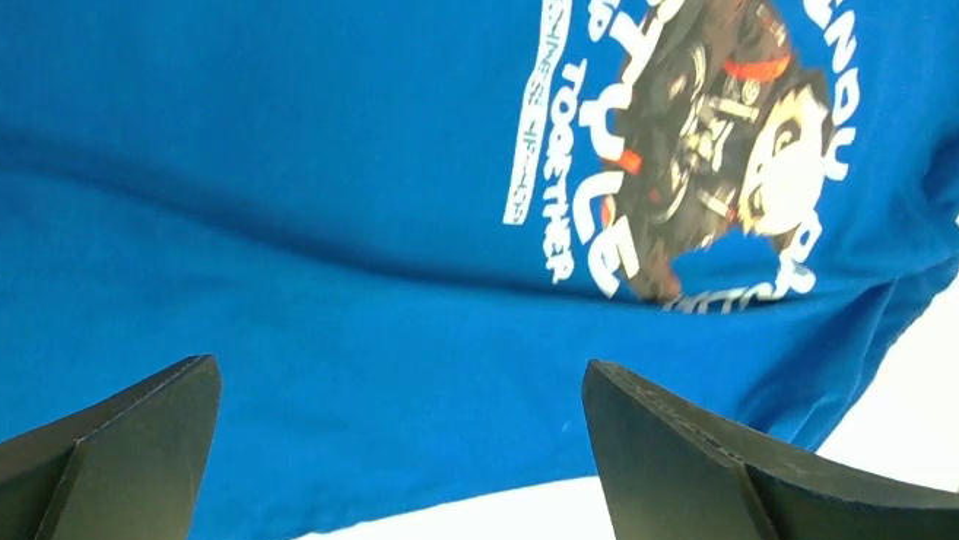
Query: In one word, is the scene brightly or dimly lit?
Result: Brightly
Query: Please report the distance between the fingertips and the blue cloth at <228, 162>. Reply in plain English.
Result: 107 millimeters away.
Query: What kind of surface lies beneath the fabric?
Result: A plain white surface
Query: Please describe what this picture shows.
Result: The picture shows a rumpled blue garment or cloth with a printed cartoon design and white lettering, lying on a white surface, with two dark gripper fingers visible at the bottom.
